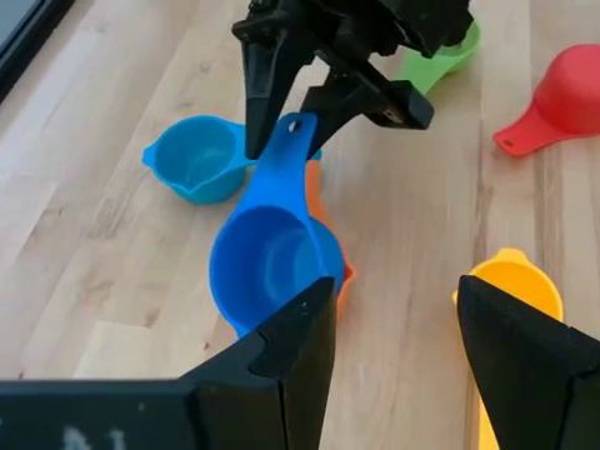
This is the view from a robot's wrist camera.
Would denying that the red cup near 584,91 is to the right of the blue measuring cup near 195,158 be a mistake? yes
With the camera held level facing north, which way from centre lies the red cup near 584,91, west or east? east
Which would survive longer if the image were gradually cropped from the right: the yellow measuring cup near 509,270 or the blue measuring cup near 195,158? the blue measuring cup
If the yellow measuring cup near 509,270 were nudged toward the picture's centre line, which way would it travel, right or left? left
